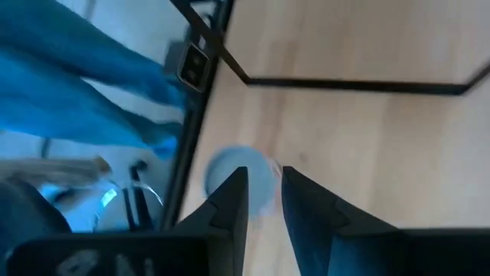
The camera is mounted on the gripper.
From the wrist camera view, how far is the grey-topped can near (260, 173) from the fingertips (inches)? ~3.9 inches
